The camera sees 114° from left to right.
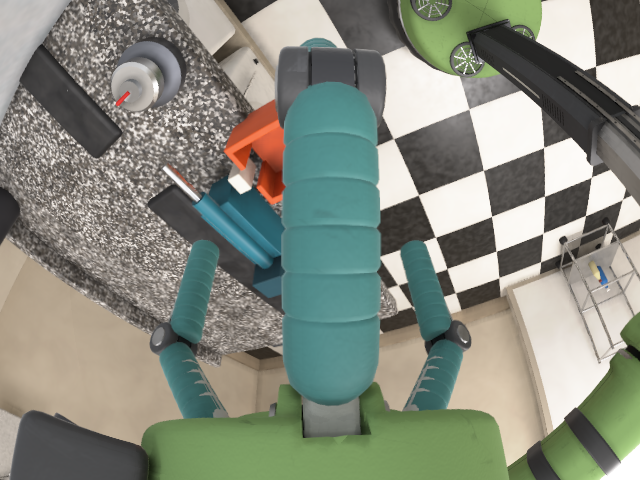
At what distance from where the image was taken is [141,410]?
2.025m

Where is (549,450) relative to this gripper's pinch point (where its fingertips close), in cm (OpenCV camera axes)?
(18.5, 18.3, 3.9)

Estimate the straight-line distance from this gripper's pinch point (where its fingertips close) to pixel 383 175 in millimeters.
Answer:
1534

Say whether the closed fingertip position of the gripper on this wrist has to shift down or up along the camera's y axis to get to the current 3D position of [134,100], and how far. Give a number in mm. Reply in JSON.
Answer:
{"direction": "up", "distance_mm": 147}

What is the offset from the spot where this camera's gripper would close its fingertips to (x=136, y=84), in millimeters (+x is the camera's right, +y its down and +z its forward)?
(-206, -160, 164)

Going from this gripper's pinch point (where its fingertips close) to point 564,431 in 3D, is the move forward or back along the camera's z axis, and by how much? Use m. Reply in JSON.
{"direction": "forward", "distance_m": 0.042}

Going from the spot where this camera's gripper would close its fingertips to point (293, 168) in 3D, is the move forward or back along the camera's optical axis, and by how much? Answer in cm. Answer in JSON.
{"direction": "back", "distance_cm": 8.9}

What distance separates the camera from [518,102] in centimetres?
123.4

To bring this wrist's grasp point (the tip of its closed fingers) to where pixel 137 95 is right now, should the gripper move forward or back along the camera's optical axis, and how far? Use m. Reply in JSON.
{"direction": "forward", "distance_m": 0.173}

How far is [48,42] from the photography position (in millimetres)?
280

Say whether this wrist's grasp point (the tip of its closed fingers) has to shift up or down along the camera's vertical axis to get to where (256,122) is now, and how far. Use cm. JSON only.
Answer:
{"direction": "up", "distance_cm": 13.1}

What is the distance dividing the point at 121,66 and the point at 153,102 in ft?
0.203

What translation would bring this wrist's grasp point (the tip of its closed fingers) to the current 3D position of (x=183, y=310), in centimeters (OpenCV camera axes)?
(-5.0, 4.4, -1.4)

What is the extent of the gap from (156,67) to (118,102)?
0.202ft

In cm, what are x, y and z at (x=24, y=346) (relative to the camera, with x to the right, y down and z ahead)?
(-193.2, 69.6, 138.1)

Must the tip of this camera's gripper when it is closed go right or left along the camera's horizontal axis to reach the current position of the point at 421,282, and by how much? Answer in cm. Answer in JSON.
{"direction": "right", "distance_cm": 4.7}

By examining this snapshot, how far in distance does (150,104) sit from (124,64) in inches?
2.40

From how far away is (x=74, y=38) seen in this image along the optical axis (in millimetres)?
288

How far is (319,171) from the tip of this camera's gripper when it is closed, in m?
0.091

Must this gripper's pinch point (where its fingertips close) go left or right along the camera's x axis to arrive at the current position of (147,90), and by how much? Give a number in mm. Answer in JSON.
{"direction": "left", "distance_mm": 197}
